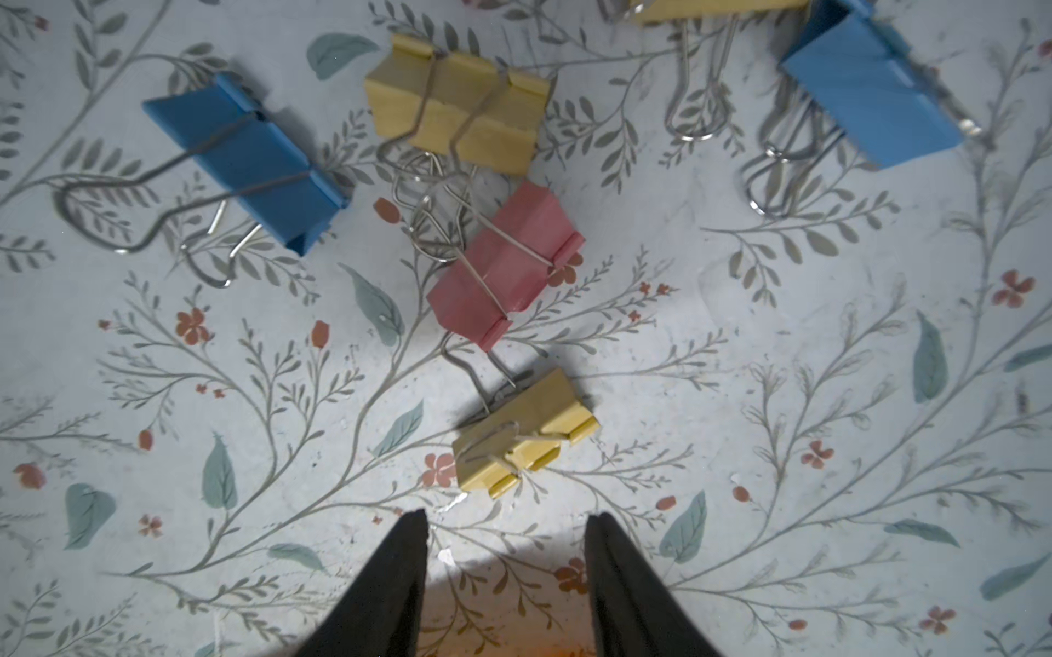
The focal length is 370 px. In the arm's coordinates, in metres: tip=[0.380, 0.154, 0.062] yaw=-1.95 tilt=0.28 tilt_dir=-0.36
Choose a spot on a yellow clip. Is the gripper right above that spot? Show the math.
Yellow clip: pixel (524, 439)
Where the gripper would land: (513, 461)
Error right in the image ≈ 0.004 m
Error up in the image ≈ 0.009 m
Image right, in the arm's axes = (cos(yaw), sin(yaw)) = (cos(-1.95), sin(-1.95)) = (-0.370, -0.929)
Image up, in the arm's axes = (-sin(yaw), cos(yaw)) = (0.929, -0.370)
Move = error right × image right + error up × image up = 0.004 × (-0.370, -0.929) + 0.009 × (0.929, -0.370) = (0.007, -0.007) m
New position = tip + move = (0.380, 0.154) + (0.007, -0.007) = (0.387, 0.147) m
Distance to move = √(0.007² + (-0.007)²) = 0.010 m
Lined up (within 0.02 m)? 0.010 < 0.02, so yes
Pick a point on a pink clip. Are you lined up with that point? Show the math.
Pink clip: pixel (508, 266)
Where the gripper would land: (513, 461)
Error right in the image ≈ -0.002 m
Error up in the image ≈ 0.063 m
Image right, in the arm's axes = (cos(yaw), sin(yaw)) = (cos(-1.95), sin(-1.95)) = (-0.370, -0.929)
Image up, in the arm's axes = (-sin(yaw), cos(yaw)) = (0.929, -0.370)
Move = error right × image right + error up × image up = -0.002 × (-0.370, -0.929) + 0.063 × (0.929, -0.370) = (0.059, -0.021) m
New position = tip + move = (0.380, 0.154) + (0.059, -0.021) = (0.439, 0.133) m
Distance to move = √(0.059² + (-0.021)²) = 0.063 m
Lined up (within 0.02 m)? 0.063 ≥ 0.02, so no
